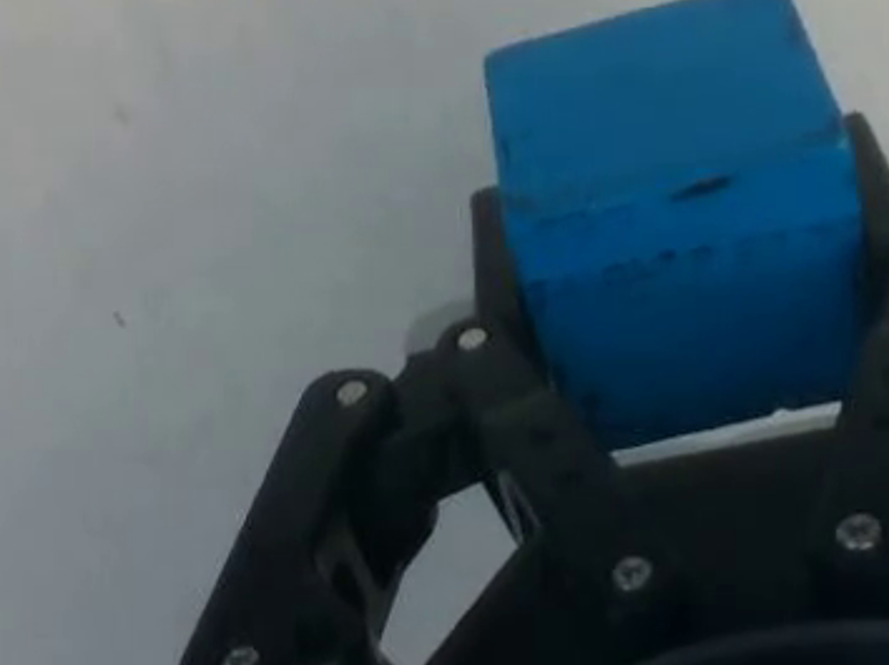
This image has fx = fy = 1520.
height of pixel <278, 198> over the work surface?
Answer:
0.0 cm.
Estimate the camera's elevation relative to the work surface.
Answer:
41.2 cm.
